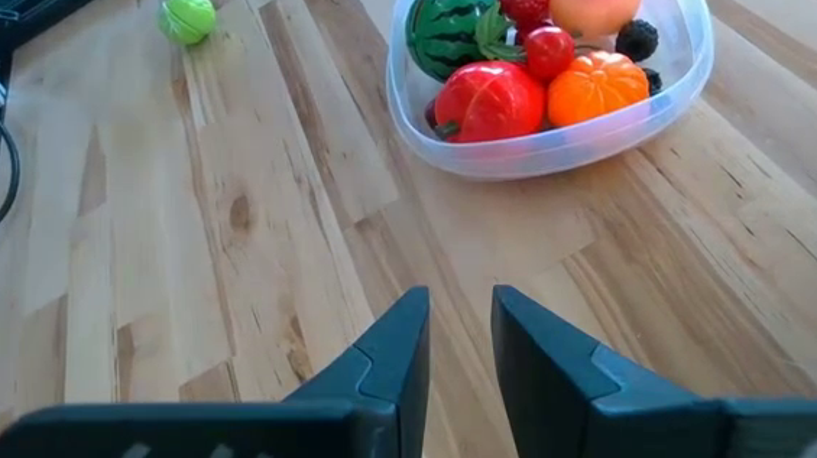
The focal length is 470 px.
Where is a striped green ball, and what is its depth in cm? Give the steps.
Position in the image: (448, 6)
Edge pixels: (407, 22), (474, 34)
Apparent size = √((474 − 407)² + (34 − 22)²) = 68 px
True size ≈ 4.4 cm
Distance from the camera = focal length × true size / apparent size = 470 × 4.4 / 68 = 30.4 cm
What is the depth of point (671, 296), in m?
0.227
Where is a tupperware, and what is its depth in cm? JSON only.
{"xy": [561, 149], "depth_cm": 24.9}
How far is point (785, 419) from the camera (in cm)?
3.5
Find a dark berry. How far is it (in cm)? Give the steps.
Position in the image: (638, 36)
Edge pixels: (620, 30), (654, 49)
Apparent size = √((654 − 620)² + (49 − 30)²) = 39 px
True size ≈ 2.3 cm
Distance from the camera = focal length × true size / apparent size = 470 × 2.3 / 39 = 27.7 cm
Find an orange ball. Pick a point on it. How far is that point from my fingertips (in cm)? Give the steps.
Where the fingertips would meet: at (464, 306), depth ≈ 10.9 cm
Orange ball: at (603, 84), depth ≈ 25.4 cm
Ahead = object depth − fingertip depth = 25.4 − 10.9 = 14.5 cm
Right of the fingertips ≈ 9.0 cm
Down from the fingertips ≈ -9.6 cm
Total distance = √(ahead² + right² + down²) = √(14.5² + 9.0² + (-9.6)²) = 19.6 cm
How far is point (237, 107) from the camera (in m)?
0.404
